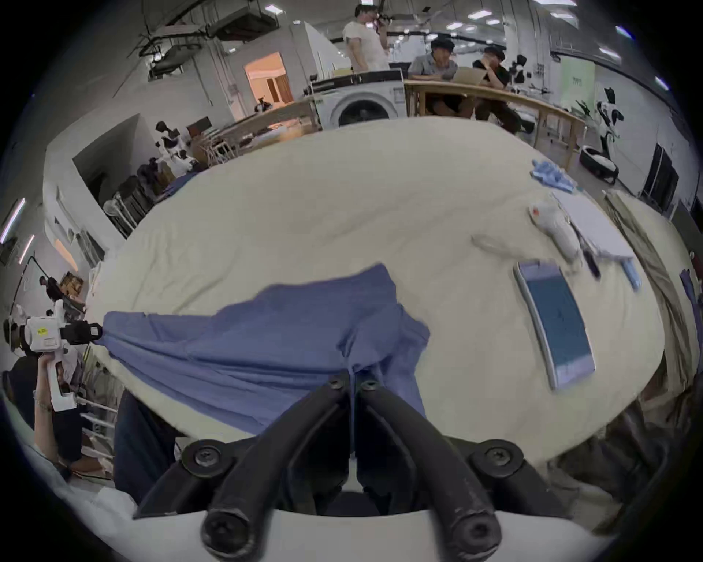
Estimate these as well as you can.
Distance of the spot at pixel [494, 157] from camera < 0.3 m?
No
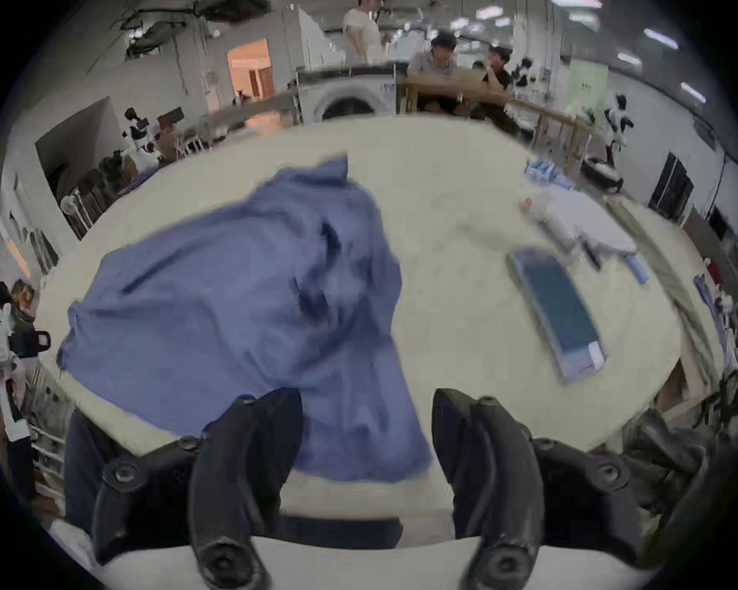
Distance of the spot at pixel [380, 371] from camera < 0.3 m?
Yes
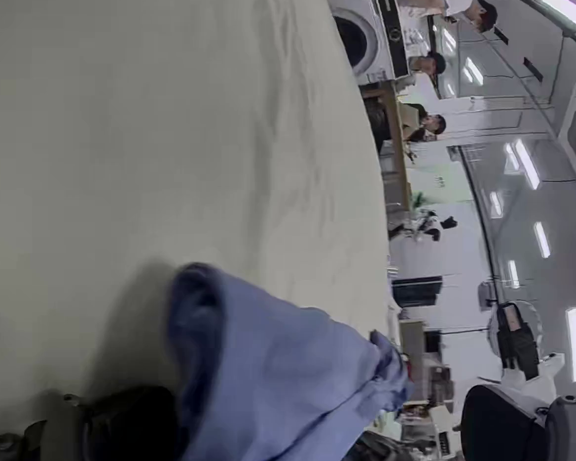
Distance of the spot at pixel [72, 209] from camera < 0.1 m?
Yes
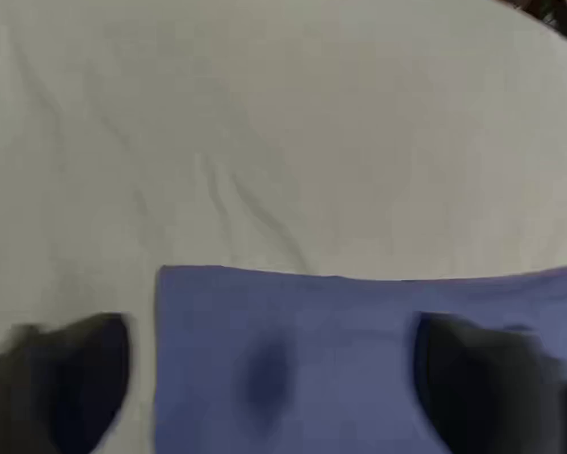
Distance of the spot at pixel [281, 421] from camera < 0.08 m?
No
